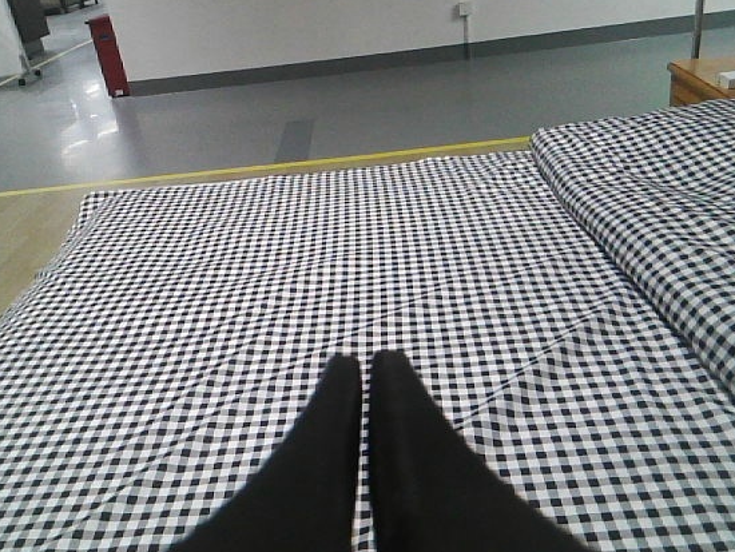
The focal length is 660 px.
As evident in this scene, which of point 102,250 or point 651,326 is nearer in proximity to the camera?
point 651,326

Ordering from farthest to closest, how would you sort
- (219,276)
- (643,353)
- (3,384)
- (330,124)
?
(330,124)
(219,276)
(3,384)
(643,353)

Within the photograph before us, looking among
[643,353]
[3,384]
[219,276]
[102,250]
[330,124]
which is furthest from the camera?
[330,124]

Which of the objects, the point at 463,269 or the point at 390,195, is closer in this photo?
the point at 463,269

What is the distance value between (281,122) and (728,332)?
329.4cm

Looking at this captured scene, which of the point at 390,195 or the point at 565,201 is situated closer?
the point at 565,201

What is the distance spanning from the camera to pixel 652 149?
1.226 metres

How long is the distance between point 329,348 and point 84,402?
321 millimetres

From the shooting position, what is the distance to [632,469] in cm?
66.7

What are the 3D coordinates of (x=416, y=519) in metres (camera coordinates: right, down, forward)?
(0.005, 0.025, 0.070)

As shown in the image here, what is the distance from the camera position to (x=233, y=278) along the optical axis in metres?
1.121

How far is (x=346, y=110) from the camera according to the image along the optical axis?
12.488 ft

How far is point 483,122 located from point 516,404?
8.927ft

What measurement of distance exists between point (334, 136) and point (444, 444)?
341.0 cm

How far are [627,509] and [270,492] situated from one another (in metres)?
0.637

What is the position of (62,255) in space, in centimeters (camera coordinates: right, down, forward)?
(-58.7, -3.9, 127.7)

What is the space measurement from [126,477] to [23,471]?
128 millimetres

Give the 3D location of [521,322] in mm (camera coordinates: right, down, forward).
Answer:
(209, 63, 901)

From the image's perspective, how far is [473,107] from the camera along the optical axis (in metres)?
3.519

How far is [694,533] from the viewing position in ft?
1.969

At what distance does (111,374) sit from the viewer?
3.000 feet

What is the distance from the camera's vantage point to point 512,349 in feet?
2.801

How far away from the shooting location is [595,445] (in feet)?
2.295
